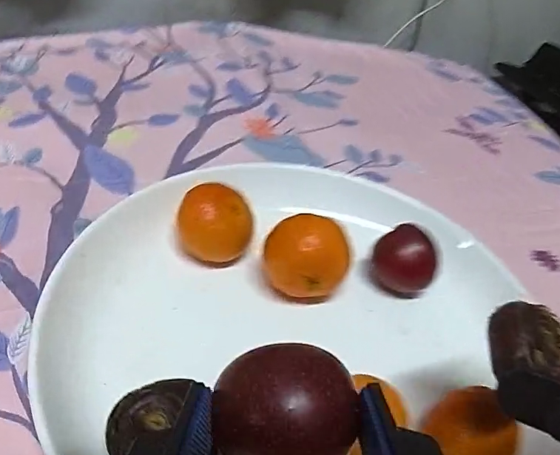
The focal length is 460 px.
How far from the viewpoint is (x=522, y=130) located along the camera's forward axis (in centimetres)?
51.4

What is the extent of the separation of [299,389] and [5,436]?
0.138m

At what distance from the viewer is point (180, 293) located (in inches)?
8.94

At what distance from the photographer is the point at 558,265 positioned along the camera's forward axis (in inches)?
12.61

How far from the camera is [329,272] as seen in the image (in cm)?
22.2

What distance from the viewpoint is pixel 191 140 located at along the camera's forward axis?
13.00 inches

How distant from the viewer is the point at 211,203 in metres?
0.235

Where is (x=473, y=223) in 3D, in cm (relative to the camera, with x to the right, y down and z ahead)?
(15.2, -0.6, 33.9)

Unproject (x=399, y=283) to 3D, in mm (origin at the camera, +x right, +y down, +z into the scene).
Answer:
(65, 30, 243)

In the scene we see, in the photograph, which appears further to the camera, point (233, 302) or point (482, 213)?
point (482, 213)

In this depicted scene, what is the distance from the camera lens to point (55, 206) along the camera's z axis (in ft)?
0.843

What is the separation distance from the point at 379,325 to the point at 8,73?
15.76 inches

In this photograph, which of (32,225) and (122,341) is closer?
(122,341)

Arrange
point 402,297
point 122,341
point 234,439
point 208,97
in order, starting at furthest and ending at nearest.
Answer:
point 208,97
point 402,297
point 122,341
point 234,439

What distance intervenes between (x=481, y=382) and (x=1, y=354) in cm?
24.7

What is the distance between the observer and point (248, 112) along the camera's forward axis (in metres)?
0.377

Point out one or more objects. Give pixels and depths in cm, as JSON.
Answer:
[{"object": "dark red plum", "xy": [285, 416], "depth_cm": 10.3}, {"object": "white plate", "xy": [112, 315], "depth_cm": 20.2}]

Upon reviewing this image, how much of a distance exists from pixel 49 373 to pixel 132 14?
0.885 metres
